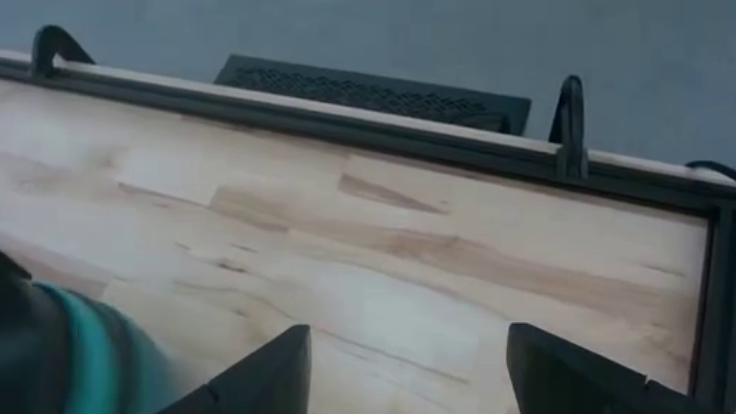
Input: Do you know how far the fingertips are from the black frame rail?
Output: 0.347 meters
